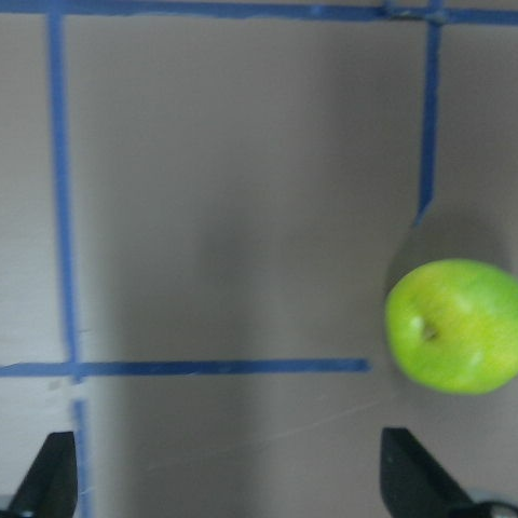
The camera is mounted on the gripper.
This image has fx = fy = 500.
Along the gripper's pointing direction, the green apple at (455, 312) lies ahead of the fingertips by 7 in.
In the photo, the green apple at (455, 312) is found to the right of the gripper.
